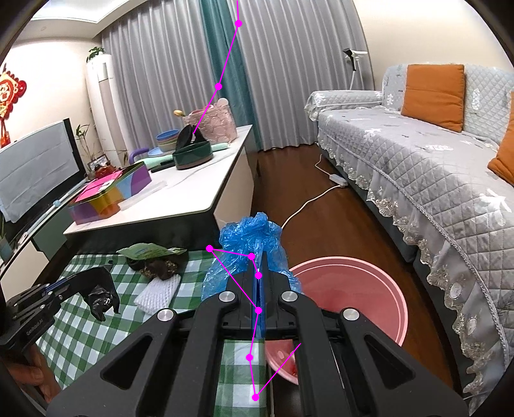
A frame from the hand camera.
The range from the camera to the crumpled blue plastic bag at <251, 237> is 133 mm.
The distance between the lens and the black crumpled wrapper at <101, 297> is 161 mm.
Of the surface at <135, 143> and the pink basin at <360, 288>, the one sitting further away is the surface at <135, 143>.
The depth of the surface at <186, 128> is 725 mm.
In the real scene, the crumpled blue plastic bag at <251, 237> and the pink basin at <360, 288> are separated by 330 mm, point to point.
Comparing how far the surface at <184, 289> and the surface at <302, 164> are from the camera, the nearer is the surface at <184, 289>.
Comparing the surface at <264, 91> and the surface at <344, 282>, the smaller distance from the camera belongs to the surface at <344, 282>.
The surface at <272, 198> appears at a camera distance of 1200 mm.
